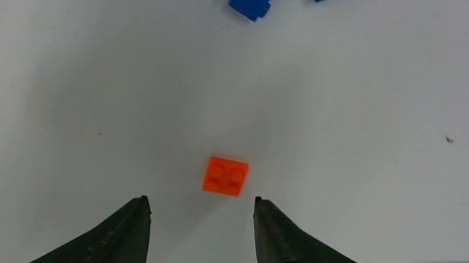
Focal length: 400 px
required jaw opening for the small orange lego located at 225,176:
0.016 m
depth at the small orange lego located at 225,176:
0.159 m
